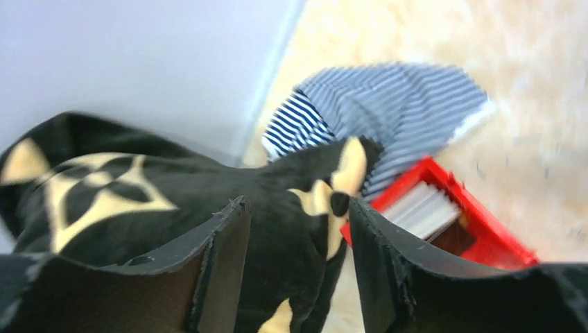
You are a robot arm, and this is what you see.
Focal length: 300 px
The distance from the gripper fingertips to the red box at pixel <496, 251> is what? [mm]

258

